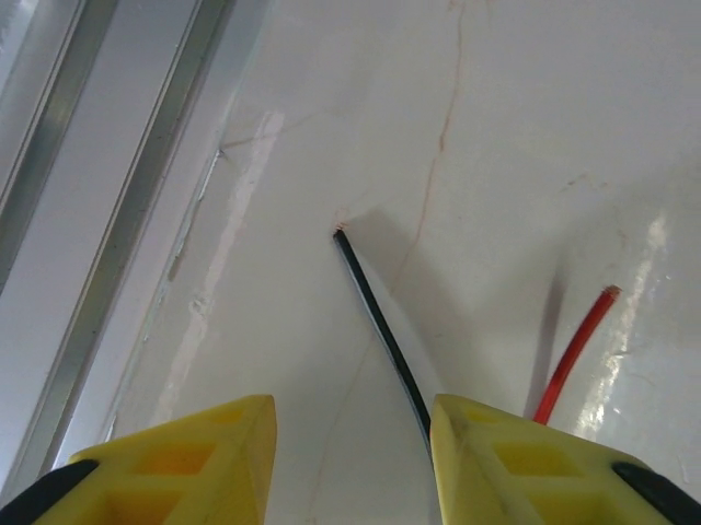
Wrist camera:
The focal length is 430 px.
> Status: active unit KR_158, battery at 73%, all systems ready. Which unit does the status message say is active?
KR_158
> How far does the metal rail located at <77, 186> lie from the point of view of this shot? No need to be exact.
Approx. 11 cm
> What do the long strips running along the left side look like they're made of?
They look like they're made of metal.
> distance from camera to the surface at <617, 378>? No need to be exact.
Approx. 11 cm
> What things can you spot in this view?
Two wires, yellow gripper fingers, metal rails, a pale surface
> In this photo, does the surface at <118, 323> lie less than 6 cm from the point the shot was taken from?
No
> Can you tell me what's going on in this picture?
A pair of yellow gripper fingers is positioned over a scuffed pale surface, with a black wire and a red wire sticking up near them and metal rails off to the left.
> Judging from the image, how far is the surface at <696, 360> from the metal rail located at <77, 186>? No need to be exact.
Approx. 16 cm
